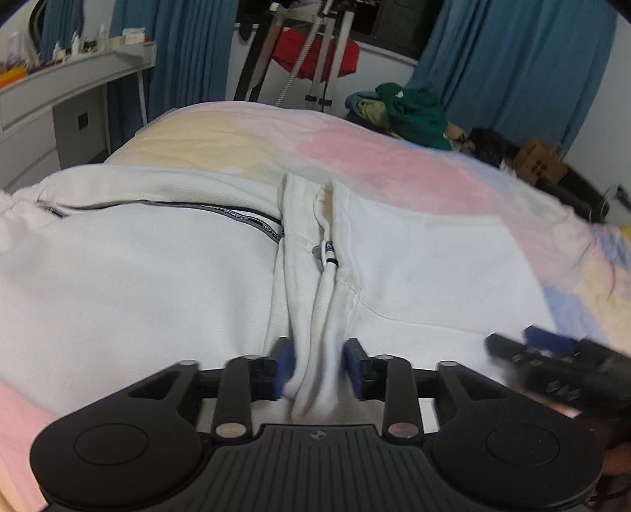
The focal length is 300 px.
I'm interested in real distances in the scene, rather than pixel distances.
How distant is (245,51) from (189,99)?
1.466 feet

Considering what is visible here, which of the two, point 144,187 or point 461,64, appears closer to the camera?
point 144,187

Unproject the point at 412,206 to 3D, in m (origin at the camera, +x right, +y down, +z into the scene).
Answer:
(0.139, -0.104, 0.428)

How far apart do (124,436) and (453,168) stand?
666 mm

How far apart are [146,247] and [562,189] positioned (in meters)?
1.59

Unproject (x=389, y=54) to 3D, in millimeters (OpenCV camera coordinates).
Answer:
(400, -1300, 1359)

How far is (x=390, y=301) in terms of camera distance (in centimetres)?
21.6

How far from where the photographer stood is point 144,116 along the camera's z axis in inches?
55.22

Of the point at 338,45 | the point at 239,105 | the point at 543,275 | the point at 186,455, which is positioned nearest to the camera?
the point at 186,455

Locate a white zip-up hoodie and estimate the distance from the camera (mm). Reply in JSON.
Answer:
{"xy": [138, 284], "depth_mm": 173}

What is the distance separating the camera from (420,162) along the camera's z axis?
21.51 inches

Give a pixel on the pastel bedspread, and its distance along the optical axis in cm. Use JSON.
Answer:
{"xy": [394, 158], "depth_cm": 52.7}

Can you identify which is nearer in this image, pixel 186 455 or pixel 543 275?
pixel 186 455

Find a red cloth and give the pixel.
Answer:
(312, 58)

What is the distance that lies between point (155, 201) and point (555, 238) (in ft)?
2.38

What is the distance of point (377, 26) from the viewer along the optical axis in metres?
1.31

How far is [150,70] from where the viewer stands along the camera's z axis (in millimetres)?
1263

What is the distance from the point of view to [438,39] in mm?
1172

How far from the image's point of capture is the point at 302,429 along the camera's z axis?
63mm

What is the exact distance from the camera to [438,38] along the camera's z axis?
116.7cm
